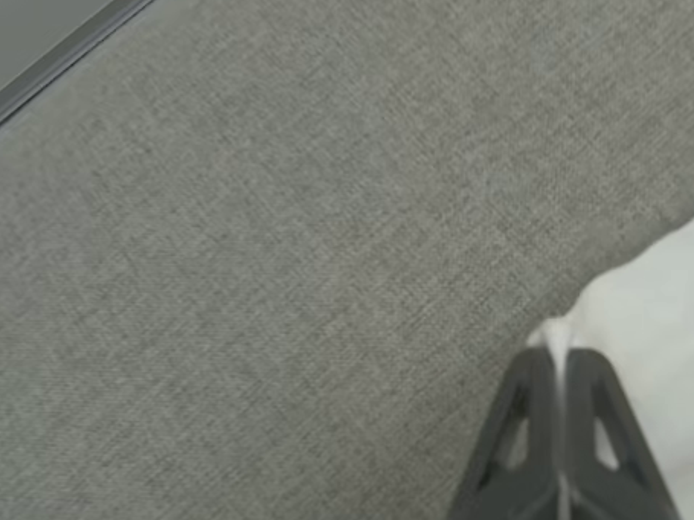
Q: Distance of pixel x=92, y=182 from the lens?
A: The camera is separated from pixel x=92, y=182 by 0.190m.
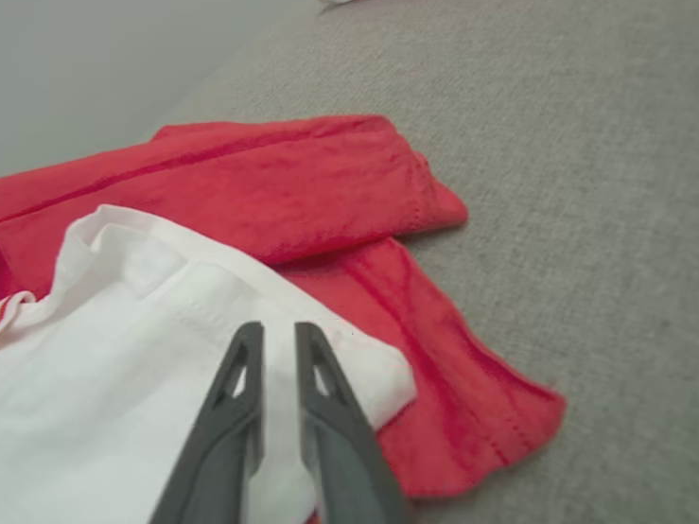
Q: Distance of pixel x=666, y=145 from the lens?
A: The camera is separated from pixel x=666, y=145 by 0.155m.
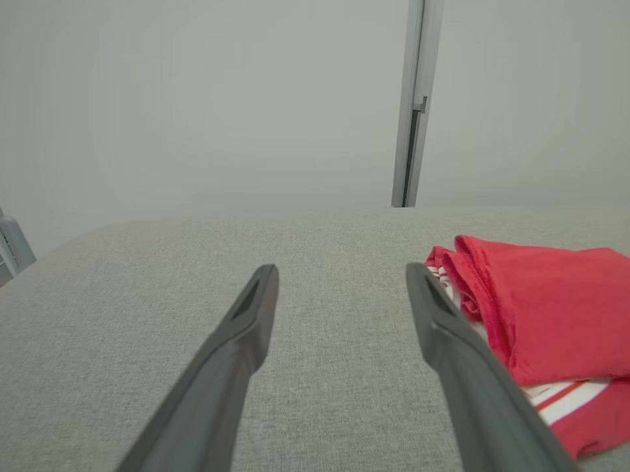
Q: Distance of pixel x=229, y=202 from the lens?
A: The camera is separated from pixel x=229, y=202 by 0.826m.
